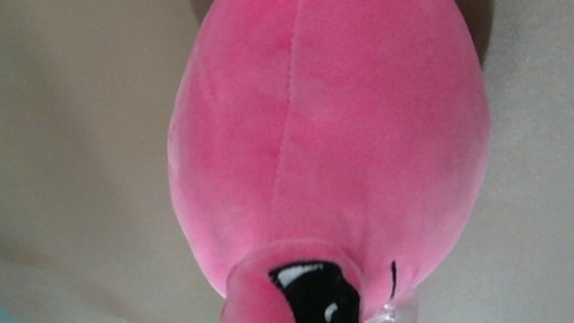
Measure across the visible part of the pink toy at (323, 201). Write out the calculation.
Real span ≈ 12.0 cm
Edge pixels: (169, 147), (451, 246)
Apparent span = sqrt((451 - 169)^2 + (246 - 147)^2) = 299 px
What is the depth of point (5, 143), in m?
0.437
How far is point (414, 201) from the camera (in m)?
0.171
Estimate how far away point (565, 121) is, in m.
0.236
